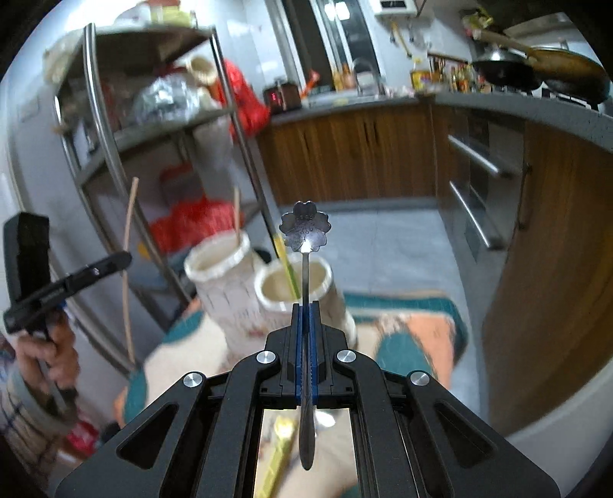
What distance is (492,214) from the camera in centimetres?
52.7

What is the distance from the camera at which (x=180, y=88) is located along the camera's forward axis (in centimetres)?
48.9

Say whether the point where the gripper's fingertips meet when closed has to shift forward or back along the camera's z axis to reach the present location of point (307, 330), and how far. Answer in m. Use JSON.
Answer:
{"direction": "back", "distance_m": 0.024}

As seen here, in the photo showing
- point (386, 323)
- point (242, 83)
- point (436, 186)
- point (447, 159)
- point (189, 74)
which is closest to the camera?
point (386, 323)

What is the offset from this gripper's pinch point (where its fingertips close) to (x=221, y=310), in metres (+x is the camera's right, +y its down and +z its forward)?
(-0.092, 0.025, 0.107)

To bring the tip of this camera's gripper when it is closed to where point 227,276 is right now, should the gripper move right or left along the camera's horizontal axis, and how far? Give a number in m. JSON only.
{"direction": "left", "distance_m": 0.081}

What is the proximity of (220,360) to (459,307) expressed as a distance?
0.94 meters

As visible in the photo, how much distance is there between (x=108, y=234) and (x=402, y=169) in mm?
1614

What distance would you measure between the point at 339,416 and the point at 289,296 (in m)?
0.15

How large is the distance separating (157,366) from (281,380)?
365 mm

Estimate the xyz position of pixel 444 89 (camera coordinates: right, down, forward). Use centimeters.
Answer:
(96.0, -114.8, 113.8)

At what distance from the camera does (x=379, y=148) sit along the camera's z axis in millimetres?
1353

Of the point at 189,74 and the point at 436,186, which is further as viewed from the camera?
the point at 436,186

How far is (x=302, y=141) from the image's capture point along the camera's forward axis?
1473 millimetres

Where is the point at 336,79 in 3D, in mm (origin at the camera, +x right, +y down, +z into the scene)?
(256, -1490, 1618)

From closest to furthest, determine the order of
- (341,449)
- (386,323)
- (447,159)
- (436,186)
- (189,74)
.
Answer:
(341,449) → (386,323) → (189,74) → (447,159) → (436,186)

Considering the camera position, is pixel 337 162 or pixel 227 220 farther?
pixel 337 162

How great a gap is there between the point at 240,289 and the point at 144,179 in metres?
0.88

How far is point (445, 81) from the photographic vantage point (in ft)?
3.68

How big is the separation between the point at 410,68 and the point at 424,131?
2.407ft

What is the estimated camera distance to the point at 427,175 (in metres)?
1.35

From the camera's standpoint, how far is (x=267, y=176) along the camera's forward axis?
5.609ft

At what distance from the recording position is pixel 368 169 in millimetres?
1463

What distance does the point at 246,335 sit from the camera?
259 mm

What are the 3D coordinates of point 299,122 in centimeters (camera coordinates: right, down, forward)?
(-5.2, -86.3, 139.4)

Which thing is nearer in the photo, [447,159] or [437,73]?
[447,159]

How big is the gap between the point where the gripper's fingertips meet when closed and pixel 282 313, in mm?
86
